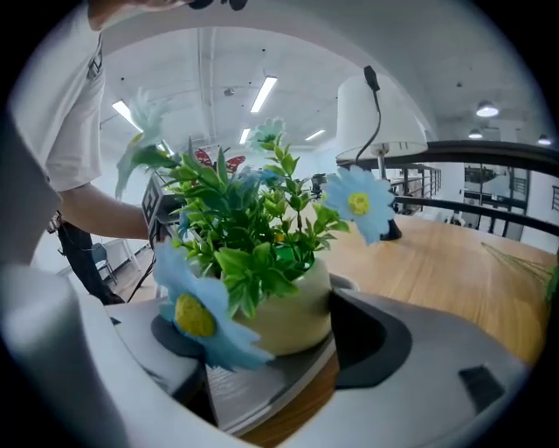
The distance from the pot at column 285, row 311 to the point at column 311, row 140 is 593 centimetres.
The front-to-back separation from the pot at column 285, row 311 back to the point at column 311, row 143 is 475 centimetres.
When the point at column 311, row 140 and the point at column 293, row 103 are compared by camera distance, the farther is the point at column 311, row 140.
